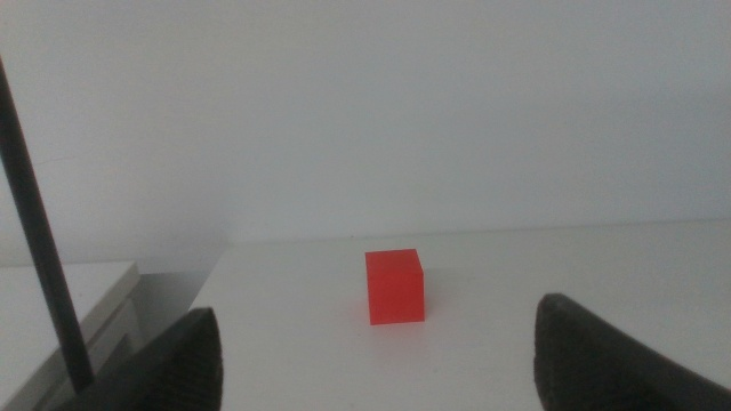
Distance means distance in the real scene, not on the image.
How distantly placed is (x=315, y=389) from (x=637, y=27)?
510 millimetres

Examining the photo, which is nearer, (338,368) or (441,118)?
(338,368)

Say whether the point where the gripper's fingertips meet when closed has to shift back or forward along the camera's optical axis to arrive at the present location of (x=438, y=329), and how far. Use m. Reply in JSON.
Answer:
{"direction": "forward", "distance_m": 0.345}

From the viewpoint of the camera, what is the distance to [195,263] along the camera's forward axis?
2.234ft

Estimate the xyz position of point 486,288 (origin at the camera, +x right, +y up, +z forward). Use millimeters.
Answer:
(116, -81, 524)

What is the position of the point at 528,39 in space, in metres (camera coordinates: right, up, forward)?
(0.176, 0.189, 0.581)

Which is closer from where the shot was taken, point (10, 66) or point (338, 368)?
point (338, 368)

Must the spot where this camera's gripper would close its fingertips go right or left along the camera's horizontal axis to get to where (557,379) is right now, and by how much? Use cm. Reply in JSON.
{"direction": "right", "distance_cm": 3.5}

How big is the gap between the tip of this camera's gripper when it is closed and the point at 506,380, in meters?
0.308

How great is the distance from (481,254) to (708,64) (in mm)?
332

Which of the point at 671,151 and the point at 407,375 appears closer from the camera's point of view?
the point at 407,375

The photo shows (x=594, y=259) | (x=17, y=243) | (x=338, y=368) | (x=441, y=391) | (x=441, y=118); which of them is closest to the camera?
(x=441, y=391)

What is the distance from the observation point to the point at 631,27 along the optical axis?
22.60 inches

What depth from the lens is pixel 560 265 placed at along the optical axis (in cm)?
55.6

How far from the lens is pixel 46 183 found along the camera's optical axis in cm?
64.4

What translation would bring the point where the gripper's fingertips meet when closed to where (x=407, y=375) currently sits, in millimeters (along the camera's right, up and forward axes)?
(25, -103, 288)

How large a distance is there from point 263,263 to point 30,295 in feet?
0.838

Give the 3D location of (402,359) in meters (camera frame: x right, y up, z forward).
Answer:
(0.026, -0.125, 0.426)

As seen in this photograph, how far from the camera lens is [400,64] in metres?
0.590

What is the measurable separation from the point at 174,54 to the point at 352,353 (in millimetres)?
391

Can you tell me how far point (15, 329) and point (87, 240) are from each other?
18.0cm

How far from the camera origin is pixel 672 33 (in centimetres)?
57.4

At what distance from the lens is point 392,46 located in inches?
22.95

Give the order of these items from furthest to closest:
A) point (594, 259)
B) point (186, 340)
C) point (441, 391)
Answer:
point (594, 259) > point (441, 391) > point (186, 340)

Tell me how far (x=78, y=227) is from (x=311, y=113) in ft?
1.107

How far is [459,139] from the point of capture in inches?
24.56

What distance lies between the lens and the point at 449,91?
60.2 cm
